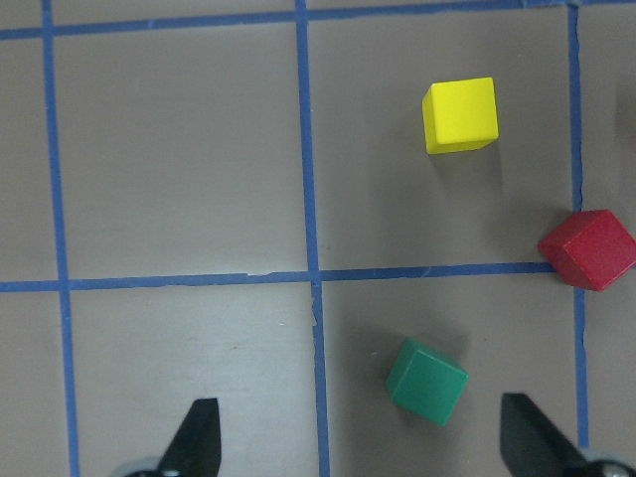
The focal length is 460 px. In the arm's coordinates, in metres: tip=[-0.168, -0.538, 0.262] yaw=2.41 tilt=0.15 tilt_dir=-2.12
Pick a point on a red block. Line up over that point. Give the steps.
Red block: pixel (590, 248)
Spot straight below the gripper: (344, 310)
Error right in the picture: about 0.198 m
Error up in the picture: about 0.052 m
Picture right, in the arm's axes = (cos(yaw), sin(yaw)) = (cos(2.41), sin(2.41)) = (-0.744, 0.668)
Picture up, in the arm's axes = (-sin(yaw), cos(yaw)) = (-0.668, -0.744)
Move = error right * picture right + error up * picture up = 0.198 * (-0.744, 0.668) + 0.052 * (-0.668, -0.744) = (-0.182, 0.094) m
Target = tip + move = (-0.168, -0.538) + (-0.182, 0.094) = (-0.350, -0.444) m
Distance to move = sqrt((-0.182)^2 + 0.094^2) = 0.205 m
Already lined up (within 0.02 m)? 0.205 >= 0.02, so no
